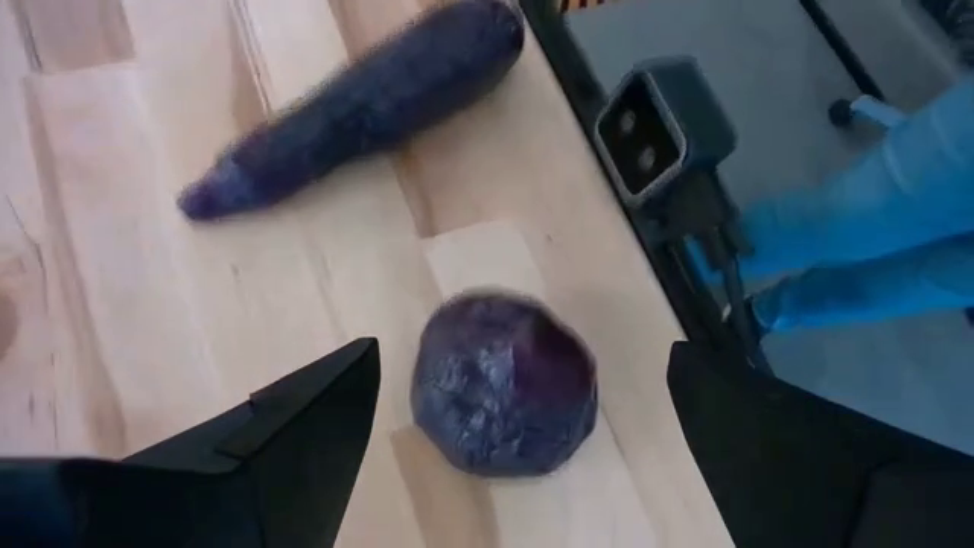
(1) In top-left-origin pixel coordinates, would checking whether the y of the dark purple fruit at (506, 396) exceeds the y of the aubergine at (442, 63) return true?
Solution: yes
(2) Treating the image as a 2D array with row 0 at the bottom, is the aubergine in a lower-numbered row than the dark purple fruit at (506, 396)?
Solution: no
